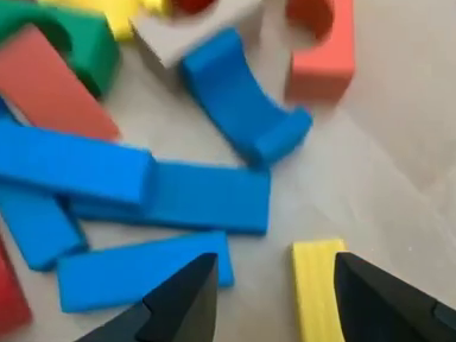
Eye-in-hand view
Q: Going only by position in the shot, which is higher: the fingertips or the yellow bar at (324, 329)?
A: The fingertips.
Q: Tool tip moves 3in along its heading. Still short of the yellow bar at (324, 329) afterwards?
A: No.
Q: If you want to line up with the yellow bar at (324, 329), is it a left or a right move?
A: Right.
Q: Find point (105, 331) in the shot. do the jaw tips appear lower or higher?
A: Higher.
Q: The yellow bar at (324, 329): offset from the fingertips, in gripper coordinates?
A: 1.0in right, 2.1in down and 1.5in forward.
